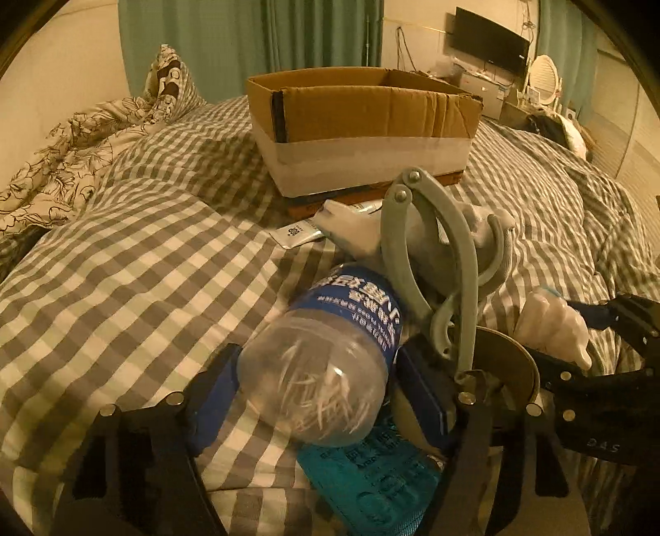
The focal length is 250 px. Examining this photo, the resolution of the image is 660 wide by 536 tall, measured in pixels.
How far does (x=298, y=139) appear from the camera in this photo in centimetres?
15.9

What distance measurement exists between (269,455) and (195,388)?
48mm

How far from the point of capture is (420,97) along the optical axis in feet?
0.504

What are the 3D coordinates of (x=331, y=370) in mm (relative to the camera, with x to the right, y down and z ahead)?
(4, 32, 87)

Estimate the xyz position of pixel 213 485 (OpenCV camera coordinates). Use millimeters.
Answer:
(-40, 77, 67)

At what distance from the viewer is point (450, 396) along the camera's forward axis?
0.070 meters

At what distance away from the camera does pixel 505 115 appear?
1.267 m

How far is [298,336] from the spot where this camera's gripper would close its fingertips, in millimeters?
40

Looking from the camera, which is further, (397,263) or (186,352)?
(397,263)

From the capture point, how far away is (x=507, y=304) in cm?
15.8

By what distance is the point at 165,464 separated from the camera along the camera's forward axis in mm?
44

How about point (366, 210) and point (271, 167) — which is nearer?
point (271, 167)

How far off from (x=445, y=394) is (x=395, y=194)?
0.290ft

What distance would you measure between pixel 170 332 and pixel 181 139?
330 mm

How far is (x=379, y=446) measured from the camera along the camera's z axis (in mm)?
101

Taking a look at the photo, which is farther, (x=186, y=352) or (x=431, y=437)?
(x=186, y=352)

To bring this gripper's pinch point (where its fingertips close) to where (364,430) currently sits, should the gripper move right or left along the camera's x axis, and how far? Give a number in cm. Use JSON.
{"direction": "right", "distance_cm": 1.8}

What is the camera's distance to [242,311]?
0.136 metres

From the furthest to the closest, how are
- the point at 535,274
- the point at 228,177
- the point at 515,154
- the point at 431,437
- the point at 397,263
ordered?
the point at 515,154 → the point at 228,177 → the point at 535,274 → the point at 397,263 → the point at 431,437

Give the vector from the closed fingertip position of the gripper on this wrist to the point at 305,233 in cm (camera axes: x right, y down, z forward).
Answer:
(-1.3, -7.6, 8.3)

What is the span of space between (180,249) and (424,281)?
0.466ft

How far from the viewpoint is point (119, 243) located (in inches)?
4.22

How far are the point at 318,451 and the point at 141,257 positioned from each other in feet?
0.439

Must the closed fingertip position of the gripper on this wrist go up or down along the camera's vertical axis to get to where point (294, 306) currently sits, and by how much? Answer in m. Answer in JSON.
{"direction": "up", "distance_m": 0.024}

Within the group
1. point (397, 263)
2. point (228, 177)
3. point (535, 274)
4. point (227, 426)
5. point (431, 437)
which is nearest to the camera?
point (431, 437)

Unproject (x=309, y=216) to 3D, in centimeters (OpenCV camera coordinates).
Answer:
(-0.9, -5.9, 22.3)
